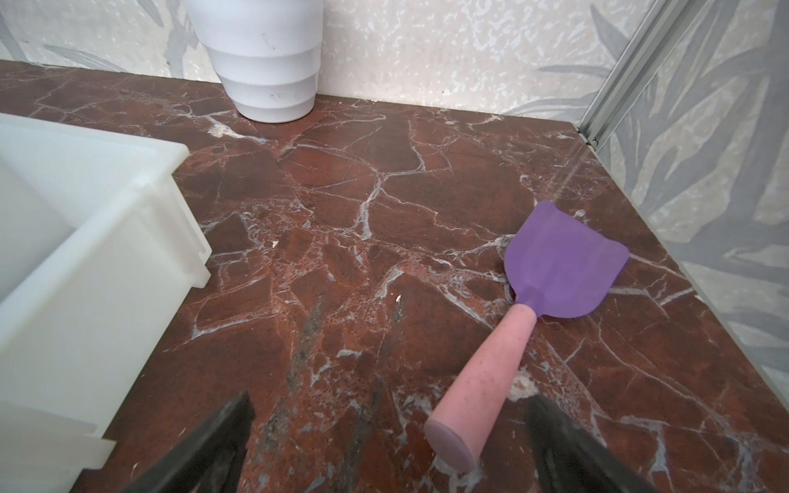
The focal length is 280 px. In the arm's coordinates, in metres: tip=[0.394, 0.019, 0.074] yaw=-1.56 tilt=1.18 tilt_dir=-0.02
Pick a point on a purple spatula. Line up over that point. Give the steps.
Purple spatula: at (555, 264)
Going straight down, the gripper lands at: (371, 441)
Gap right in the image ≈ 0.134 m
Gap up in the image ≈ 0.103 m
Image right, in the arm's axes = (cos(yaw), sin(yaw)) = (cos(-1.56), sin(-1.56)) = (0.011, -1.000)
Image up, in the arm's axes = (-sin(yaw), cos(yaw)) = (1.000, 0.011)
Move = gap right · image right + gap up · image up = 0.134 · (0.011, -1.000) + 0.103 · (1.000, 0.011) = (0.104, -0.133) m
Target = tip + move = (0.394, 0.019) + (0.104, -0.133) = (0.498, -0.114) m
Distance to move = √(0.104² + (-0.133)²) = 0.169 m
Lined up already (within 0.02 m)? 0.169 ≥ 0.02, so no
